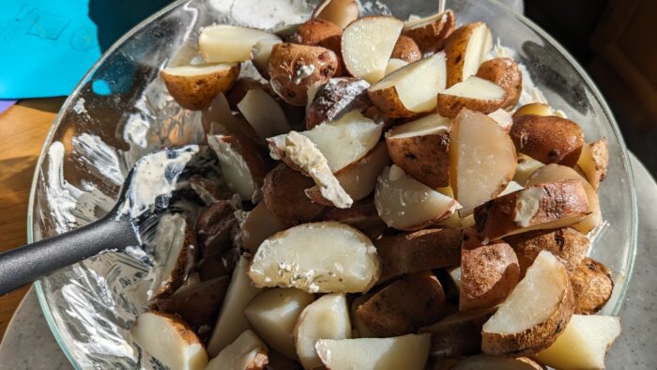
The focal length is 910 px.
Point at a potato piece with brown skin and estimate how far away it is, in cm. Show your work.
Location: (404, 305)
Edge pixels: (362, 322), (442, 289)
Apparent size = √((442 − 362)² + (322 − 289)²) = 87 px
Real size ≈ 3.7 cm
Distance = focal length × real size ÷ apparent size = 910 × 3.7 ÷ 87 = 38.7 cm
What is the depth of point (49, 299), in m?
0.42
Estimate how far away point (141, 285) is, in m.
0.45
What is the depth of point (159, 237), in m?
0.45
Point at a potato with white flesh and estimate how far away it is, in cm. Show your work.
Location: (312, 260)
Edge pixels: (253, 260), (378, 259)
Apparent size = √((378 − 253)² + (260 − 259)²) = 125 px
Real size ≈ 5.4 cm
Distance = focal length × real size ÷ apparent size = 910 × 5.4 ÷ 125 = 39.3 cm
